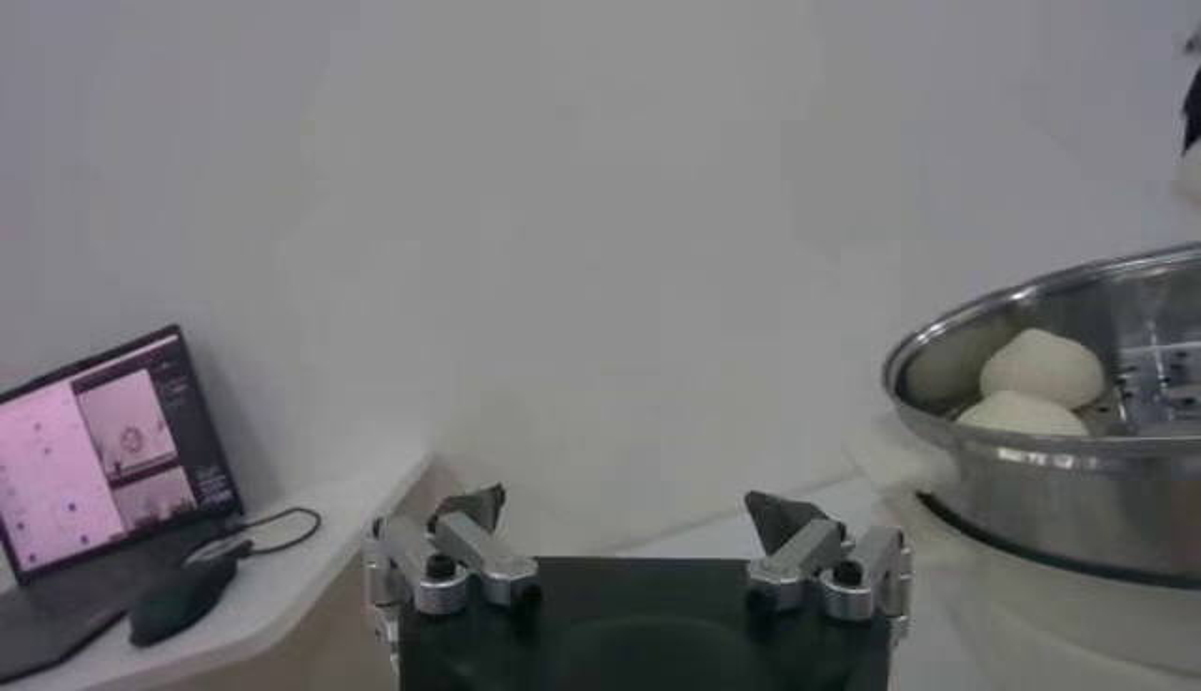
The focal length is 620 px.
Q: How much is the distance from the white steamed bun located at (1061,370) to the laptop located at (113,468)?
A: 40.7 inches.
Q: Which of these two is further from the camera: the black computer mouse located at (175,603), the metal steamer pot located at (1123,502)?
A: The black computer mouse.
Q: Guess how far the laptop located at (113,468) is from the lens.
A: 31.1 inches.
